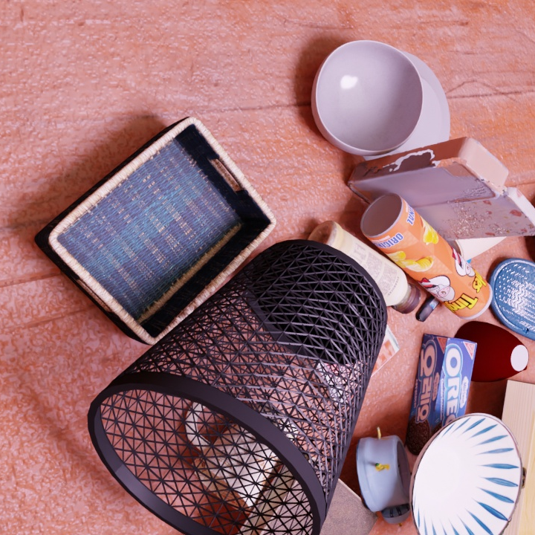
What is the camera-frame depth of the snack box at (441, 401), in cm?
91.2
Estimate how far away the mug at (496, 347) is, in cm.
96.1
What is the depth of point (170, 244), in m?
0.64
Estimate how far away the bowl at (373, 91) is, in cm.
81.7
